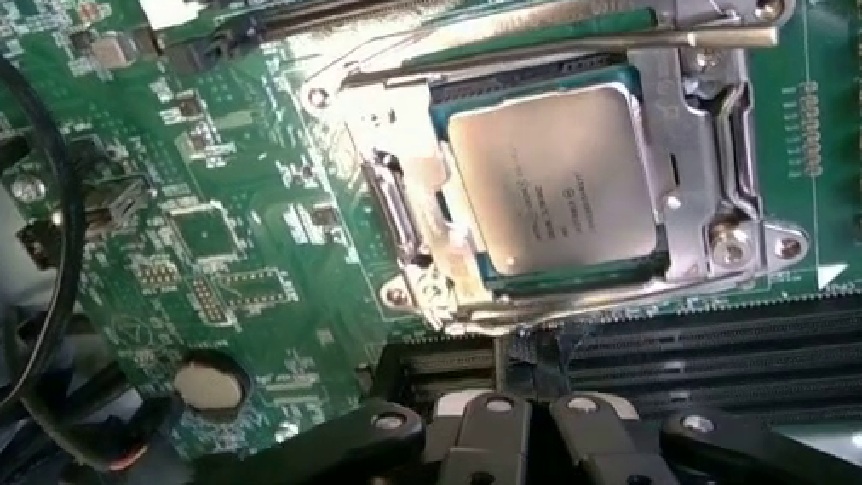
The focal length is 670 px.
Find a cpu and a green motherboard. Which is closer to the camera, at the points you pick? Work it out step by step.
Cpu: pixel (551, 186), depth ≈ 14.2 cm
Green motherboard: pixel (235, 232), depth ≈ 17.2 cm
Compare the depths: 14.2 < 17.2
Closer to the camera: cpu
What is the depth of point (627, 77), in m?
0.130
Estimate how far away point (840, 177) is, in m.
0.141
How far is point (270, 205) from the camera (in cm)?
16.6
